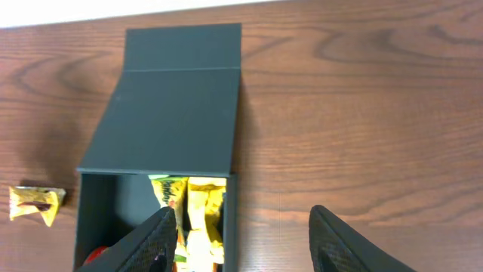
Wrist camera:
The side of the image the yellow packet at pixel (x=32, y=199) must move toward to reach the lid is the right.
the on-screen vertical direction for getting the yellow packet to the lid is up
